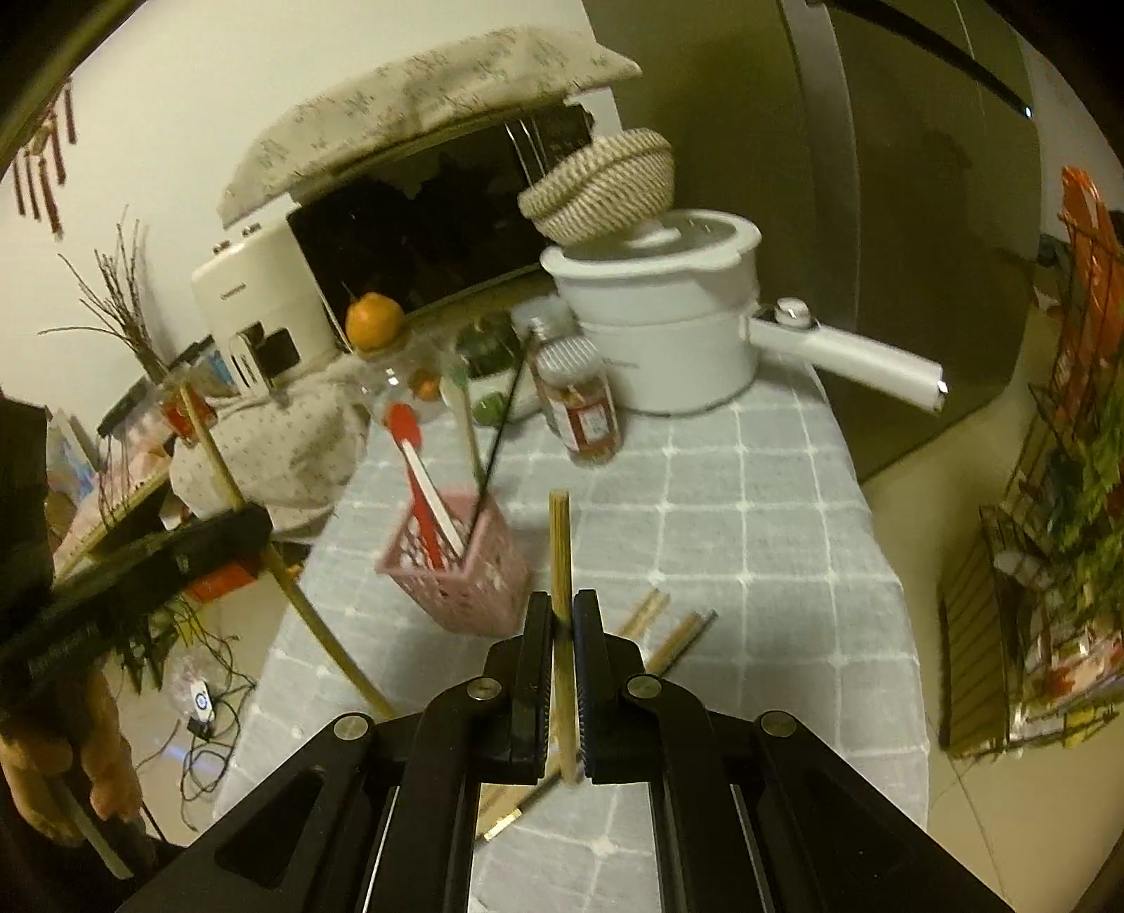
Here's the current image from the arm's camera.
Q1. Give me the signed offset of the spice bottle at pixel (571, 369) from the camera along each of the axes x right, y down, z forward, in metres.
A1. 0.005, -0.106, 0.358

